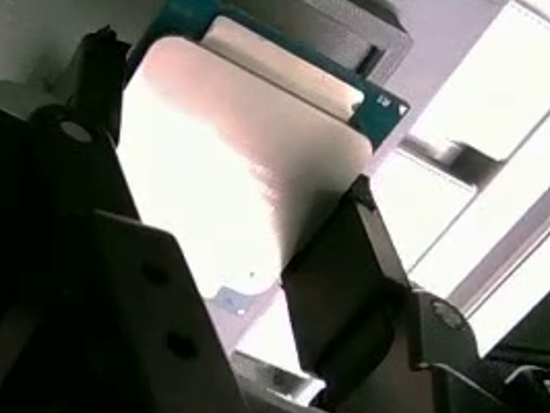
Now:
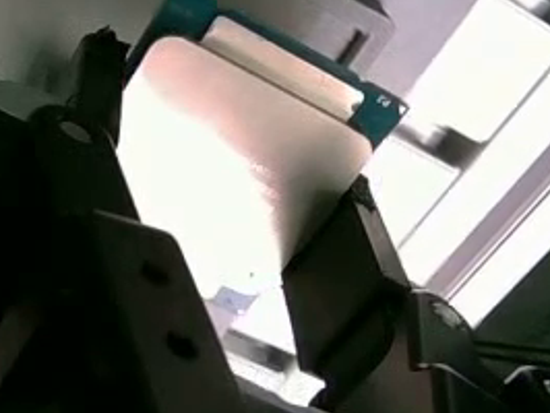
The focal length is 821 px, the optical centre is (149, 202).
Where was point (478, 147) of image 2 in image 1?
[496, 166]
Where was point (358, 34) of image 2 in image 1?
[374, 49]
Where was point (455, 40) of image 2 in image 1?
[475, 53]
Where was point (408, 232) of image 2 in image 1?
[425, 249]
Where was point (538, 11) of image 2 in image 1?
out of view
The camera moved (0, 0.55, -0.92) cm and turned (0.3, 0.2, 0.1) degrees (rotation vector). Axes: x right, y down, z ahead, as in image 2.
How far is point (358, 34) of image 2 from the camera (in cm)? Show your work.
In image 1: (374, 49)
Lens distortion: small
Without the rotation = (374, 49) rotated by (-0.3, -0.2, -0.1) degrees = (370, 53)
Shift in y = 53 - 34 = 19 px
Pixels from centre = 53 - 202 = -149 px
Depth = (focal length * move down - pixels from centre * move ahead) / shift = (821 * 0.55 - (-149) * (-0.92)) / 19 = (451.55 - 137.08) / 19 = 314.47 / 19 = 16.6 cm
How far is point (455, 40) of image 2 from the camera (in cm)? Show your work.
In image 1: (475, 53)
Lens distortion: small
Without the rotation = (475, 53) rotated by (-0.3, -0.2, -0.1) degrees = (471, 57)
Shift in y = 57 - 40 = 17 px
Pixels from centre = 57 - 202 = -145 px
Depth = (focal length * move down - pixels from centre * move ahead) / shift = (821 * 0.55 - (-145) * (-0.92)) / 17 = (451.55 - 133.4) / 17 = 318.15 / 17 = 18.7 cm
